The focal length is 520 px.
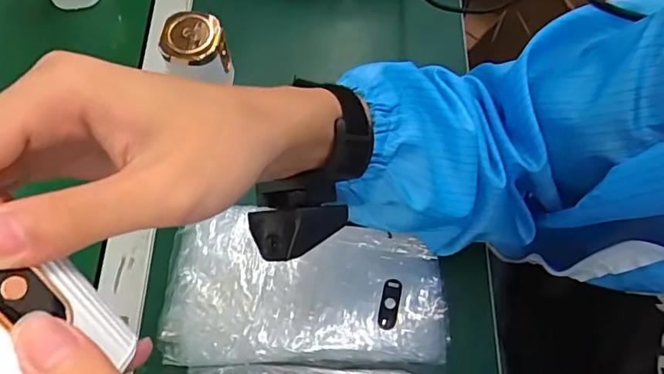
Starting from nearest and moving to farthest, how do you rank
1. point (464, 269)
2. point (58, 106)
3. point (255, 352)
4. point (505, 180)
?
point (58, 106) < point (505, 180) < point (255, 352) < point (464, 269)

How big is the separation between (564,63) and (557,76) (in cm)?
1.1

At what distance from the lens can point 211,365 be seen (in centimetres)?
40.6

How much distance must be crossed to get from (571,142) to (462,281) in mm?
188

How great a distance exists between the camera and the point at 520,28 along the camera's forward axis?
3.830 ft

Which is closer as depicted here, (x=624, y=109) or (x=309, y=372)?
(x=624, y=109)

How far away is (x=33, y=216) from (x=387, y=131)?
19.2 cm

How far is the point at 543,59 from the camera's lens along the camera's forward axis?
1.180ft

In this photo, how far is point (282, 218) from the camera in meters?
0.28

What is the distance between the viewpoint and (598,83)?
31.1 centimetres

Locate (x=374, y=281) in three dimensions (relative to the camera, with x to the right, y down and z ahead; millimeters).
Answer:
(34, 77, 428)

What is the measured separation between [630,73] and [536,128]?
66 mm

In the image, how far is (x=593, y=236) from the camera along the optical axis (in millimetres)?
340

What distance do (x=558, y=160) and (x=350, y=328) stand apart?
19.8 cm

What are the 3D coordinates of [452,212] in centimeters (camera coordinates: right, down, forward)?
(7.8, 1.6, 34.1)

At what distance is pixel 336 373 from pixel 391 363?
44mm

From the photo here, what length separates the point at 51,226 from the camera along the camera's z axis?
0.17 metres

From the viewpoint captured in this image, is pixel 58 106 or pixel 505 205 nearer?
pixel 58 106

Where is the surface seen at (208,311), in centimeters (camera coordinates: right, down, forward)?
(-9.8, 9.9, 41.5)

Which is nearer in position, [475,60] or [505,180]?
[505,180]

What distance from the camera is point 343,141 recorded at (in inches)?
10.86

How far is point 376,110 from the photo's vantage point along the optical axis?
0.979ft

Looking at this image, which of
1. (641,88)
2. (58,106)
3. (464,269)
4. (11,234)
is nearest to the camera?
(11,234)
